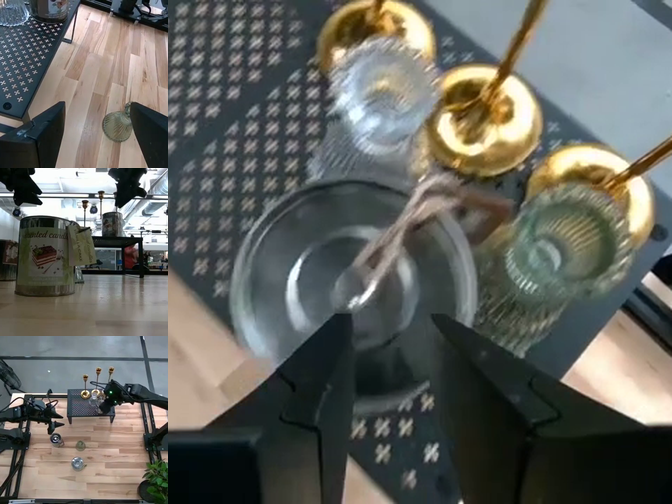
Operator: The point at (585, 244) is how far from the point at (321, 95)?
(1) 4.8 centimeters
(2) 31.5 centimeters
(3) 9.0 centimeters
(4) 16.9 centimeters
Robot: (4) 16.9 centimeters
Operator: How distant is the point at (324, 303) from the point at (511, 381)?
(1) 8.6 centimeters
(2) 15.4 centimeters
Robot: (1) 8.6 centimeters
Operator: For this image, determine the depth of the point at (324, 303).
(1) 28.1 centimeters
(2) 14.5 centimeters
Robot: (2) 14.5 centimeters
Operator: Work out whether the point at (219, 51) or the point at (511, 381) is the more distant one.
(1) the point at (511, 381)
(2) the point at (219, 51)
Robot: (2) the point at (219, 51)
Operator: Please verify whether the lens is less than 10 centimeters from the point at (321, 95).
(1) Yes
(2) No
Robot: (2) No
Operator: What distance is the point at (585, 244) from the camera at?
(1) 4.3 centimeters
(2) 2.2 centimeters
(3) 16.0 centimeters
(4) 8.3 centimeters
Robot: (3) 16.0 centimeters
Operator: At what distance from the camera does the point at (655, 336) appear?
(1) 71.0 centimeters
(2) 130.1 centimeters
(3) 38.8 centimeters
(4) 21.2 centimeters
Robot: (3) 38.8 centimeters
